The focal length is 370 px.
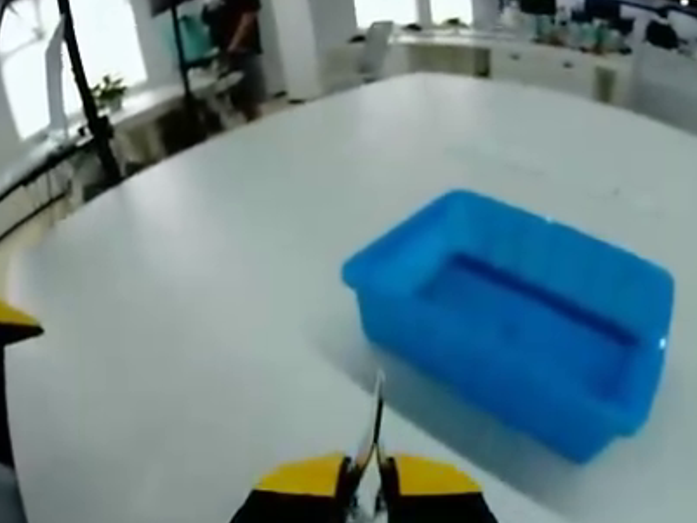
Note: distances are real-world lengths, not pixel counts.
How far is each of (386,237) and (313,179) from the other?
0.234 m

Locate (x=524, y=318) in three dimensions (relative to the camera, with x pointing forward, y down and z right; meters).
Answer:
(0.215, 0.036, 0.112)

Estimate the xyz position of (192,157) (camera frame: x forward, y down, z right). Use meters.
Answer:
(0.601, -0.187, -0.280)

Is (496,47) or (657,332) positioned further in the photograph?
(496,47)

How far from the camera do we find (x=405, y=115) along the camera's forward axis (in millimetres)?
622

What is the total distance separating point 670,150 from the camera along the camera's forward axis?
0.453 meters

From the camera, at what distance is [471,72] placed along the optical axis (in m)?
3.113

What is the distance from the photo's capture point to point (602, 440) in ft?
0.388

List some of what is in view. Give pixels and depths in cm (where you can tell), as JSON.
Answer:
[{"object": "container", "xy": [517, 310], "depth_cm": 22.3}, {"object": "tweezers", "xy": [372, 431]}]

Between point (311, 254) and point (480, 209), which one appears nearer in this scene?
point (480, 209)

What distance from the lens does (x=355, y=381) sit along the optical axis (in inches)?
7.97

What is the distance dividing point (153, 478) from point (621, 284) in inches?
11.81

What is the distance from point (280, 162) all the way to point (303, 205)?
0.150 m

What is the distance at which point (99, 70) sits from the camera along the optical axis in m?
2.893

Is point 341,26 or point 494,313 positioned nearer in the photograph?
point 494,313

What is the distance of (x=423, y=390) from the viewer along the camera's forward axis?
0.627 feet

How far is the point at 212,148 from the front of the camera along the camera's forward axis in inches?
24.32

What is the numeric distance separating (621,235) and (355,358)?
10.69 inches
